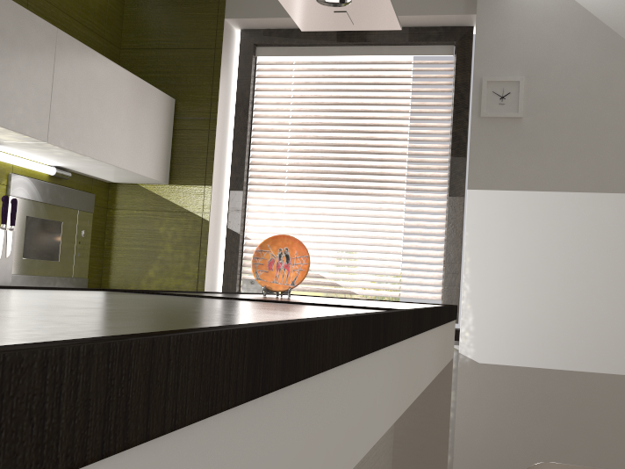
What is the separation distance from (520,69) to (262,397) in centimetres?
311

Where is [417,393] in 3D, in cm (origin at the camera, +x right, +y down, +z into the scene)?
(23, 35, 170)

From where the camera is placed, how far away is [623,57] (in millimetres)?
3330

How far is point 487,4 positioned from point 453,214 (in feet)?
3.19

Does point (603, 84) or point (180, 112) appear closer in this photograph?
point (603, 84)

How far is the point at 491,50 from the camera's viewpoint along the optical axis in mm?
3471

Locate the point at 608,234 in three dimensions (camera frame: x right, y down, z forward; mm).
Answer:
(1260, 2, 3287)

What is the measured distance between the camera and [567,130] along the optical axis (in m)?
3.36

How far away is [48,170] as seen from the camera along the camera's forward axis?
11.2 ft

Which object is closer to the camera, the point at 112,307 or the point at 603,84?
the point at 112,307

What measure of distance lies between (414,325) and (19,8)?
75.2 inches

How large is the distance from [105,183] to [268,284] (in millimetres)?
1877

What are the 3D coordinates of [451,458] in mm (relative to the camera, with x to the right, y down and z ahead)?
(624, 1005, 3476)

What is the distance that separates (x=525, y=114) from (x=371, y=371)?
8.44 ft

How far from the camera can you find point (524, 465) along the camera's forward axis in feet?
10.8

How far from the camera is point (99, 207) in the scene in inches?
154

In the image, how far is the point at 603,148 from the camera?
3.32 m

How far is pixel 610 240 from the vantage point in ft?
10.8

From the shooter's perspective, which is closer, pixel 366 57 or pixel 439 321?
pixel 439 321

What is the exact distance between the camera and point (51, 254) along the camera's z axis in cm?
350

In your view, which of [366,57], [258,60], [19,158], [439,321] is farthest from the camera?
[366,57]

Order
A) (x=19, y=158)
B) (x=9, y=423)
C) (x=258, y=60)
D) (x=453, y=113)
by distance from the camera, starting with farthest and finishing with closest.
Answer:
(x=258, y=60), (x=453, y=113), (x=19, y=158), (x=9, y=423)

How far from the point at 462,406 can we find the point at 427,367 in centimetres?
156
